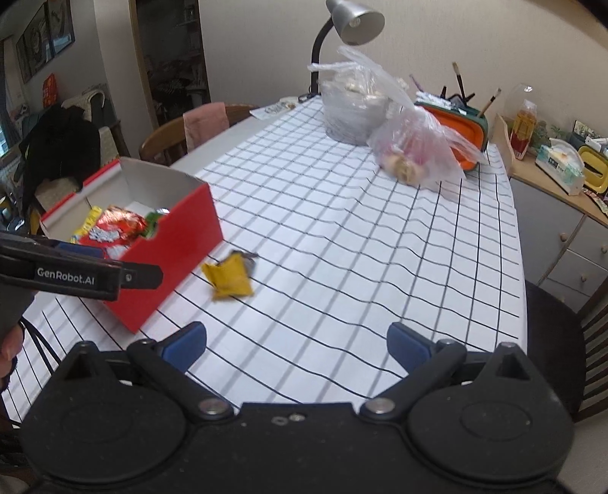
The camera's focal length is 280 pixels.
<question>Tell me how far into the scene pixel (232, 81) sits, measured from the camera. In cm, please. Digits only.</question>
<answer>109.0</answer>
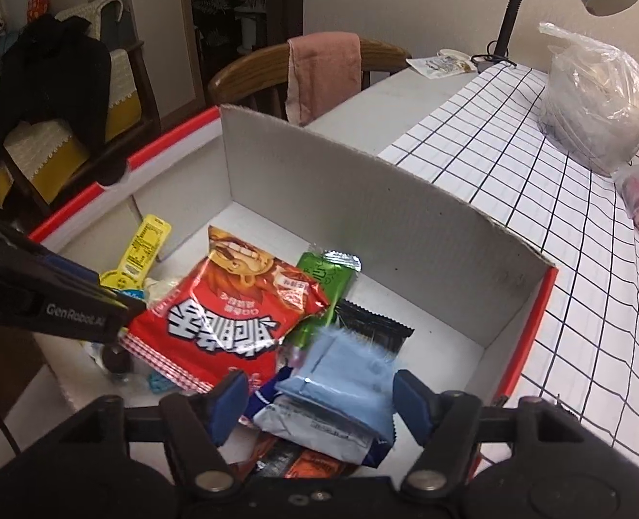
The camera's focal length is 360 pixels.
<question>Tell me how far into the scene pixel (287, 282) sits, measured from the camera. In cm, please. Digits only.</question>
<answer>23.0</answer>
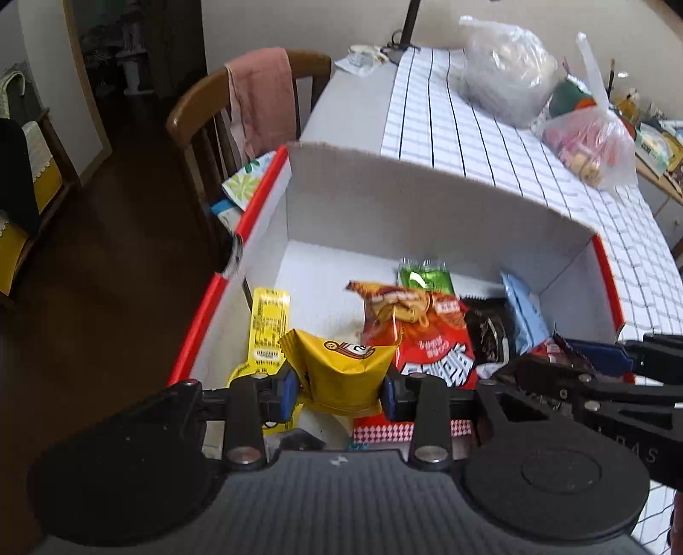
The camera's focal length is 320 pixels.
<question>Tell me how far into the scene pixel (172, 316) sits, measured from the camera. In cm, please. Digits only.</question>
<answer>100.8</answer>
